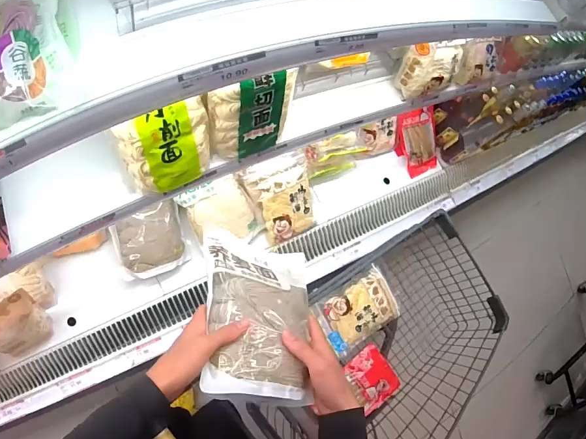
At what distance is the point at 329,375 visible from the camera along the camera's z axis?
461mm

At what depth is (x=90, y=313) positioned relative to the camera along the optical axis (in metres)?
0.860

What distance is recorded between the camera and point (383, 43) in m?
0.501

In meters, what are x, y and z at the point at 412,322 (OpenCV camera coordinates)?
(0.361, 0.291, 1.120)

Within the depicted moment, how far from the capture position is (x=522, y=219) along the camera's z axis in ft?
5.044

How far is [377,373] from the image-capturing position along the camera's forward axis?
40.90 inches

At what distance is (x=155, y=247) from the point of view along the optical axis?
908mm

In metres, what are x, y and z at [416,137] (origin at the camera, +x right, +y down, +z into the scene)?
(0.392, -0.263, 1.211)

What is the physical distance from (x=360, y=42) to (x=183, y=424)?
2.610 feet

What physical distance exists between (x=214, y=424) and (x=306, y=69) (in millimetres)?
749

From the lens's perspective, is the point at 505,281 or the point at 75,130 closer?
the point at 75,130

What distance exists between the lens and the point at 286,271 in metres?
0.603

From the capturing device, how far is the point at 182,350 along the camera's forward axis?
0.407 meters

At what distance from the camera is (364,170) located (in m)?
1.206

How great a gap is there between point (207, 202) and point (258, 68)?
546 mm

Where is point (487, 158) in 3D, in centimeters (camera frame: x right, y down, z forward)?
(73.2, -24.7, 136.2)

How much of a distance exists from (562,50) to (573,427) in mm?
1717

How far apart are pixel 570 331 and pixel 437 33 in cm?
216.1

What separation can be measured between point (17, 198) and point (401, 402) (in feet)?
3.305
